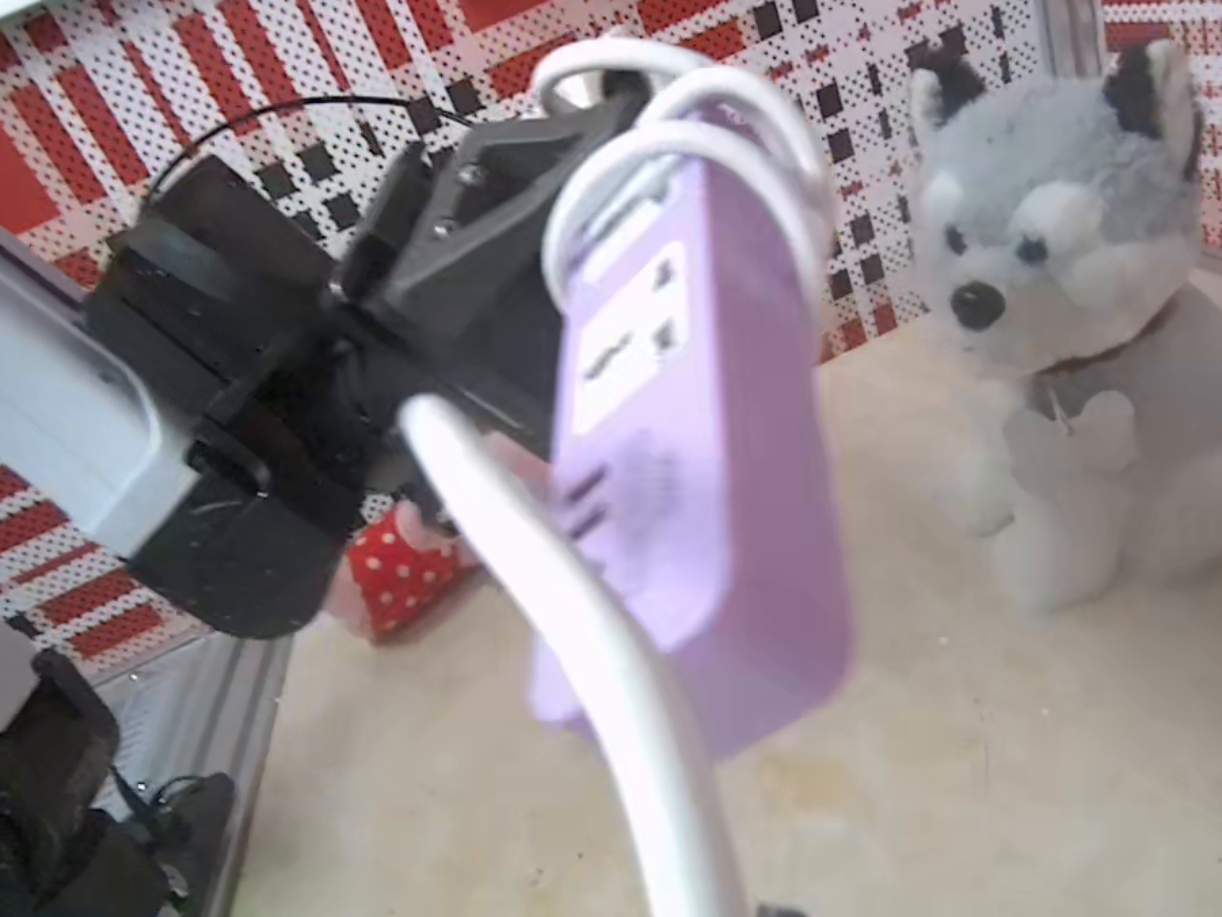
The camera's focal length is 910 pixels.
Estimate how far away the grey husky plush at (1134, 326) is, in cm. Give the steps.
Physical span ≈ 21.1 cm
Edge pixels: (1103, 83), (1167, 579)
Apparent span = √((1167 - 1103)² + (579 - 83)²) = 500 px
Distance from the camera = focal length × physical span / apparent span = 910 × 21.1 / 500 = 38.4 cm
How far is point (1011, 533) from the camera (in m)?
0.437
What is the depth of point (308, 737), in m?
0.578
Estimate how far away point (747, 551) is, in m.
0.141
